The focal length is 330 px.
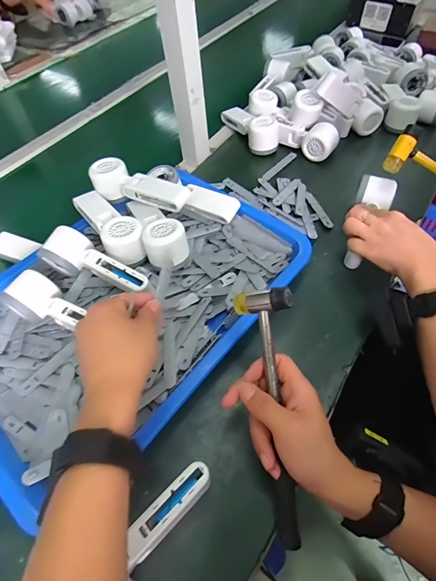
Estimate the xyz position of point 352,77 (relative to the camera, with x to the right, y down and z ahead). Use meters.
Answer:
(0.314, -0.496, 0.767)

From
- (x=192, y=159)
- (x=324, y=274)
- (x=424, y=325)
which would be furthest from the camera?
(x=192, y=159)

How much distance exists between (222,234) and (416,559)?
43.5 centimetres

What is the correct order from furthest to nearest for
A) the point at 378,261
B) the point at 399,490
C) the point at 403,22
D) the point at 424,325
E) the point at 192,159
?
the point at 403,22 → the point at 192,159 → the point at 378,261 → the point at 424,325 → the point at 399,490

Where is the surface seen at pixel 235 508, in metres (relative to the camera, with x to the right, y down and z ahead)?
(0.018, 0.223, 0.337)

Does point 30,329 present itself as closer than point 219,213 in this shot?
Yes

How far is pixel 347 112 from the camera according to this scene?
2.138 ft

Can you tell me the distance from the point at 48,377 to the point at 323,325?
14.27 inches

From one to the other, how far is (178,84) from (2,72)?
0.737m

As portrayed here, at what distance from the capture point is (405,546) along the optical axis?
29.8 cm

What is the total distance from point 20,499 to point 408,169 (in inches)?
28.54

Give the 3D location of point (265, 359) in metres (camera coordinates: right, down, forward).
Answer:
(0.049, 0.071, 0.338)

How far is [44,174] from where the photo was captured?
1185mm

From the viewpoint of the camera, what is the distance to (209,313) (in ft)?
1.452

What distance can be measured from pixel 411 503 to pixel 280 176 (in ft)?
1.774

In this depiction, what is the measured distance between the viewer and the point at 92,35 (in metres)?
1.193

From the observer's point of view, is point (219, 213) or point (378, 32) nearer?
point (219, 213)

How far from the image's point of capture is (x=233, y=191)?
60.9 centimetres

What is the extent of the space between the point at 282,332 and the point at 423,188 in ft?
1.287

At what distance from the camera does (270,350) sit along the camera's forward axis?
33.6 cm

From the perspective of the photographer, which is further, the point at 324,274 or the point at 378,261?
the point at 324,274

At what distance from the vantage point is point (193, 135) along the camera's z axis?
23.99 inches

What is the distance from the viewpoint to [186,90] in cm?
54.3
